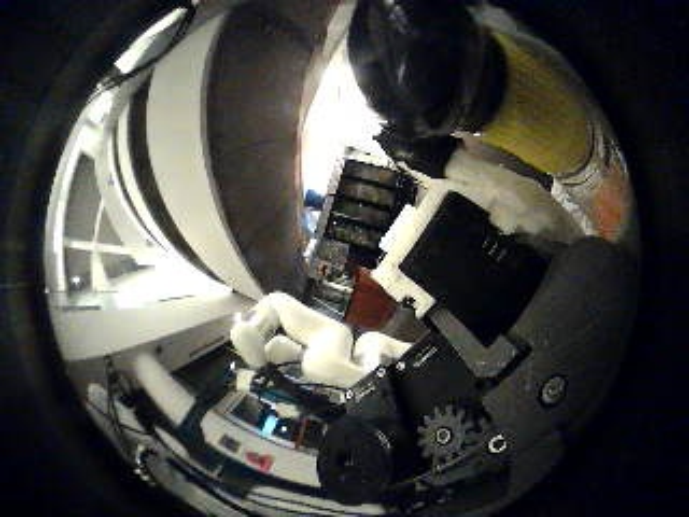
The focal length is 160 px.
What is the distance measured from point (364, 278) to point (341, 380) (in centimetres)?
233.8

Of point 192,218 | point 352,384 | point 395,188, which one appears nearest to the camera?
point 352,384

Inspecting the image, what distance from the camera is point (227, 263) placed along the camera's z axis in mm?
2291

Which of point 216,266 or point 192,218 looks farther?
point 216,266

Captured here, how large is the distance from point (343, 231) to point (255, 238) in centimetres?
192.0

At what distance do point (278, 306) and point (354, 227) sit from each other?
3.287 meters

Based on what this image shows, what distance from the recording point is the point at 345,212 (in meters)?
3.503

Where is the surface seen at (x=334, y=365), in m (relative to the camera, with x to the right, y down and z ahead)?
(-0.013, 0.207, 0.273)

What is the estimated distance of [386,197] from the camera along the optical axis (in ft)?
10.858

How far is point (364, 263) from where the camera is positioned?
3712 millimetres

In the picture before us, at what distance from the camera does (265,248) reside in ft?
8.598

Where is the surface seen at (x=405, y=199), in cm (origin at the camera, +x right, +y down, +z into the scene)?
(135.2, -115.7, 324.8)

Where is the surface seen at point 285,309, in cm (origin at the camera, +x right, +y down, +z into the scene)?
(-13.6, 13.3, 37.5)

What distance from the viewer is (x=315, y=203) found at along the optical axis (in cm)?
362.2

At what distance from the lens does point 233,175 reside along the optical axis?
140.0cm

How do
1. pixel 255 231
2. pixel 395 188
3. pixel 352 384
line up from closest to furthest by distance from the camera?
pixel 352 384
pixel 255 231
pixel 395 188

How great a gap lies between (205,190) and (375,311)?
2878 millimetres

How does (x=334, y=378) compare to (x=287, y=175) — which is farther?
(x=287, y=175)

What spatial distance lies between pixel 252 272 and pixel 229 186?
4.795 ft

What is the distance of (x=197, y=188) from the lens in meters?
1.189

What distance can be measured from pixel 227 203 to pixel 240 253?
2.482 ft

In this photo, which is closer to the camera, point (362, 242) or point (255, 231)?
point (255, 231)

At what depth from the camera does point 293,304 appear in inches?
15.07
